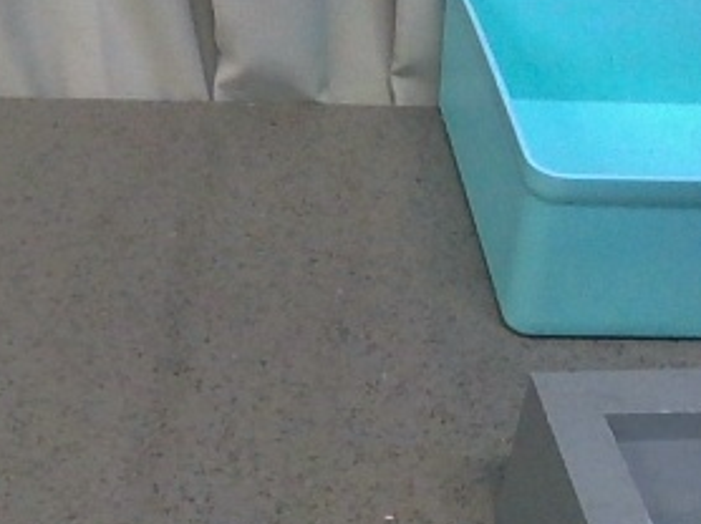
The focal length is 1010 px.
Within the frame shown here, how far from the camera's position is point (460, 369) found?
19.01 inches

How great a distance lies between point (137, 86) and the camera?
2.108ft

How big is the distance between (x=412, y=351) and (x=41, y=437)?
17.5 cm

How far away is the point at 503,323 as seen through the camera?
20.05 inches

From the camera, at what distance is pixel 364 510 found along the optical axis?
1.361ft

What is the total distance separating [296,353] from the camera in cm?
48.0

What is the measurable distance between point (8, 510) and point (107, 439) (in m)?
0.050

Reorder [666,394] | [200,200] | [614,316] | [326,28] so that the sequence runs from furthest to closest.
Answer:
[326,28]
[200,200]
[614,316]
[666,394]

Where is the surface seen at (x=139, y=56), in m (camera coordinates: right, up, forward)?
(-0.135, 0.132, 0.629)

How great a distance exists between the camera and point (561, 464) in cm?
34.2

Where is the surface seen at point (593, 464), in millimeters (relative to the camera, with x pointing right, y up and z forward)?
(78, -65, 341)

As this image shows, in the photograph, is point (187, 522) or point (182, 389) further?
point (182, 389)

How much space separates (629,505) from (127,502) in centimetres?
19.3

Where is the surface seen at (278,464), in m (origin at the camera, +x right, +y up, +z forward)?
(-0.031, -0.084, 0.429)

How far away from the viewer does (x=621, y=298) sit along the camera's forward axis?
1.594 feet

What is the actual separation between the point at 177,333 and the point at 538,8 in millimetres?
318

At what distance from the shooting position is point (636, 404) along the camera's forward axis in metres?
0.363

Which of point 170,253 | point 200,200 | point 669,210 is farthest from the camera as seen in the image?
point 200,200

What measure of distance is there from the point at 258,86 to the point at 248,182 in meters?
0.085

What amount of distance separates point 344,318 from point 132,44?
9.72 inches

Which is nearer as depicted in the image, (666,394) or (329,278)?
(666,394)

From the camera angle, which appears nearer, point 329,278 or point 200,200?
point 329,278

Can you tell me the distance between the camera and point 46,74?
2.090 ft
